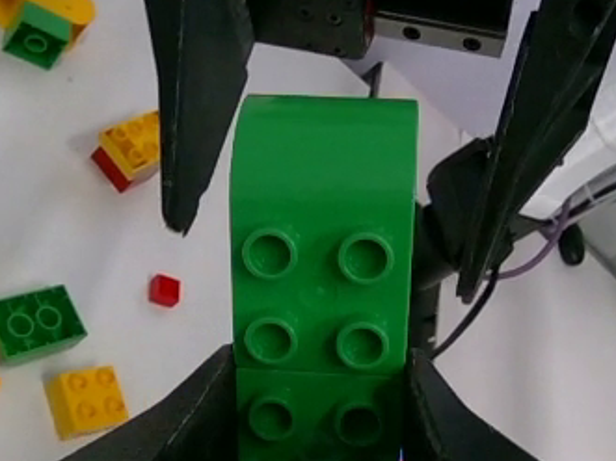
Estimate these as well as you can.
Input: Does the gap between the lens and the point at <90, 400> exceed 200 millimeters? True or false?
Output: true
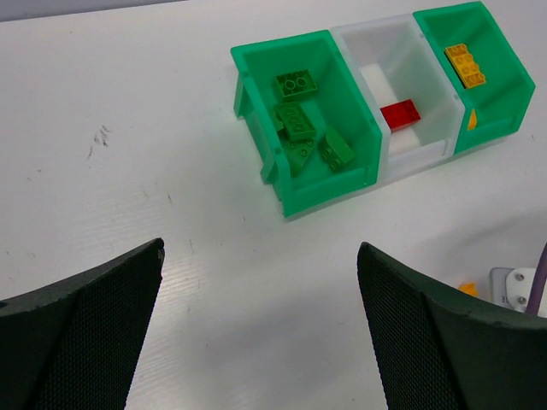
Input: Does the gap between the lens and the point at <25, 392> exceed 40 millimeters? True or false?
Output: true
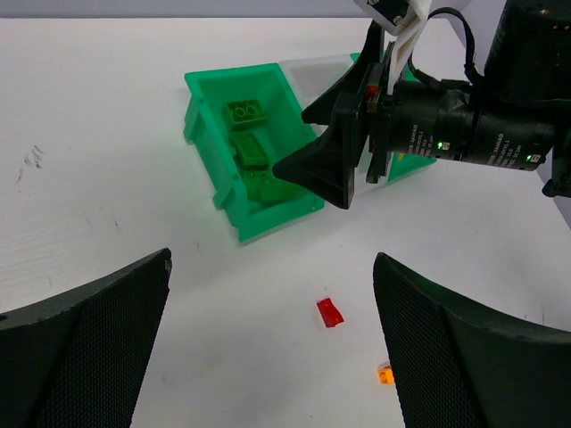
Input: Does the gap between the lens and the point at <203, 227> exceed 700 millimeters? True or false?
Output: false
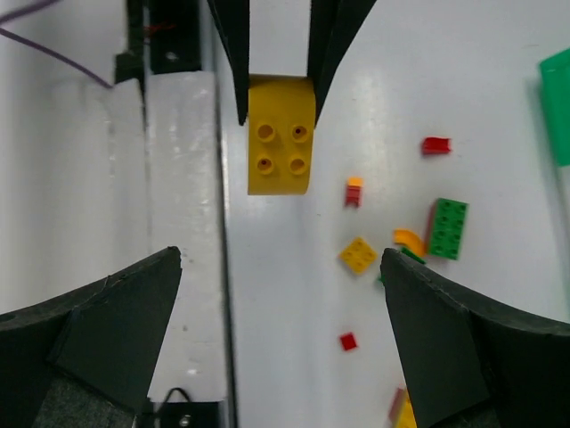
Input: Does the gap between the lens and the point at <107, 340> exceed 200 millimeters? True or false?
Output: false
